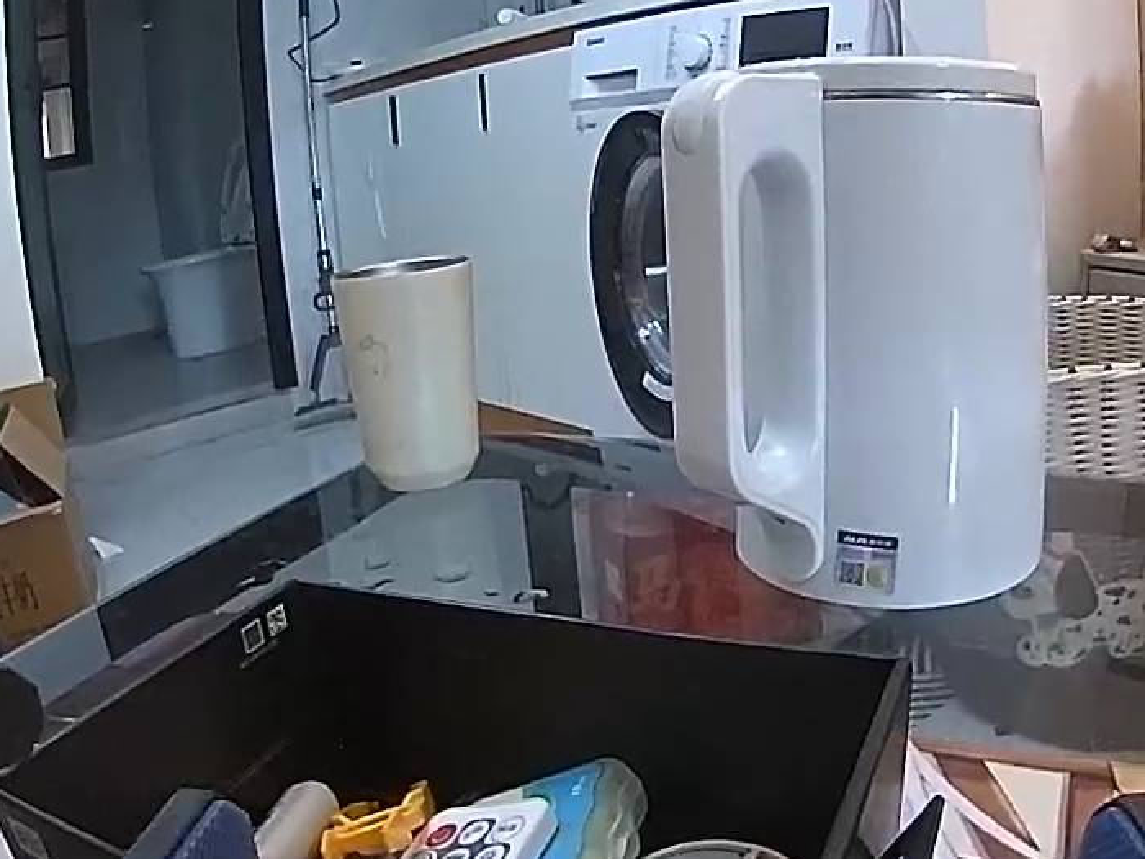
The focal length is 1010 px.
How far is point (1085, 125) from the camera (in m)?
1.267
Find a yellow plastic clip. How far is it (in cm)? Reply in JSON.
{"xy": [372, 833], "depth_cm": 22.9}
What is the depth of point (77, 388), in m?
3.006
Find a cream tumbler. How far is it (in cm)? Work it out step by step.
Position in the image: (408, 316)
Opposite edges: (350, 377), (474, 371)
Size in the image = sqrt((474 - 350)^2 + (377 - 371)^2) = 124 px
Actual size: about 7.2 cm
Distance = focal length * actual size / size in the image = 1010 * 7.2 / 124 = 58.6 cm
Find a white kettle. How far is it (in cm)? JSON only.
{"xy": [853, 213], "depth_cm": 36.3}
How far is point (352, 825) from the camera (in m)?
0.245
